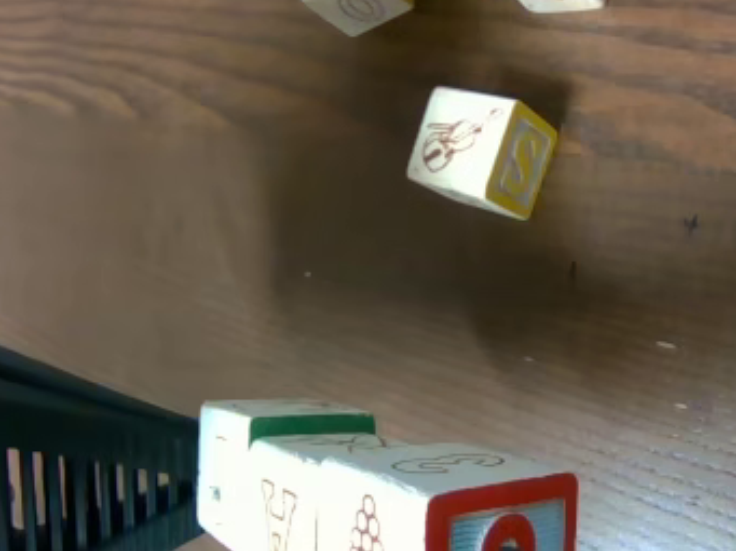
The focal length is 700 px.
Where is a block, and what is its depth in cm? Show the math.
Location: (484, 148)
Edges: (422, 130), (547, 170)
Span in the image = √((547 − 422)² + (170 − 130)²) = 131 px
True span ≈ 4.1 cm
Distance = focal length × true span ÷ span in the image = 700 × 4.1 ÷ 131 = 21.9 cm
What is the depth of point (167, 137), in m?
0.333
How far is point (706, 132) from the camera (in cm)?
19.8
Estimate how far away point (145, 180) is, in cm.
34.0
